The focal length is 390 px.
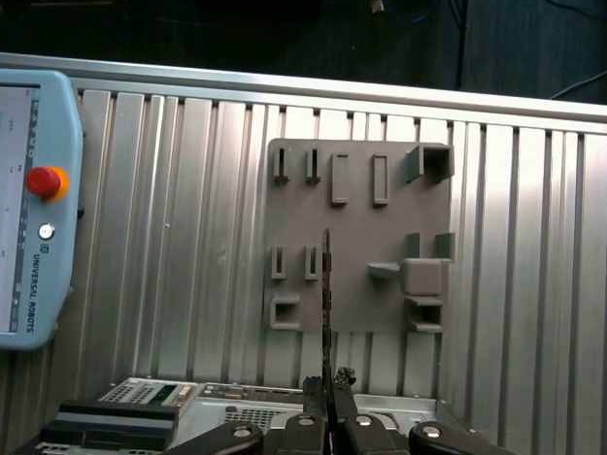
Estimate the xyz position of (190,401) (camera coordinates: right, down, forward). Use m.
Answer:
(-0.107, 0.165, 0.360)

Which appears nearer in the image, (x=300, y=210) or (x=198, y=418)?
(x=198, y=418)

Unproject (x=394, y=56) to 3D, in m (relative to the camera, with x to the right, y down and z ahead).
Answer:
(0.302, -0.565, 1.277)

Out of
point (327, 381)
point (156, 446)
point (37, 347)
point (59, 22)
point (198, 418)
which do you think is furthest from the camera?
point (59, 22)

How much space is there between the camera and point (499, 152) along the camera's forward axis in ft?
1.485

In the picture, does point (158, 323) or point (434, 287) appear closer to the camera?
point (434, 287)

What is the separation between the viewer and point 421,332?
434 mm

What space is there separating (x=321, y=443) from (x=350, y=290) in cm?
33.7

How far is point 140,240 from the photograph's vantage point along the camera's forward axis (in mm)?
433

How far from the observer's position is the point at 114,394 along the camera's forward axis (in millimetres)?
362

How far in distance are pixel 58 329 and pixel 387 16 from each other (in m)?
1.320

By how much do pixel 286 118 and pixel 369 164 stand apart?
11.0 centimetres

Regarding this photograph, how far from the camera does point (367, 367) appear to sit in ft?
1.411

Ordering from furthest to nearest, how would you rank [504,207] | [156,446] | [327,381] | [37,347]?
[504,207] > [37,347] > [156,446] > [327,381]

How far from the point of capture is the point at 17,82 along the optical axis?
404 millimetres

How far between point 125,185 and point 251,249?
16.1 centimetres

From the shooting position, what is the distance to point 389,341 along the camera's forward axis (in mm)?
433

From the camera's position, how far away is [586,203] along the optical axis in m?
0.450

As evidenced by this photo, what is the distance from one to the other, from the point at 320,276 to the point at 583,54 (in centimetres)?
146.0

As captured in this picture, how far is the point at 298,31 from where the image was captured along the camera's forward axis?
127.2cm

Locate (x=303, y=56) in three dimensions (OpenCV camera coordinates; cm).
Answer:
(0.0, -55.9, 126.4)

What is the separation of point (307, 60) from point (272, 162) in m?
0.951

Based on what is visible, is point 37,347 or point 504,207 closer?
point 37,347
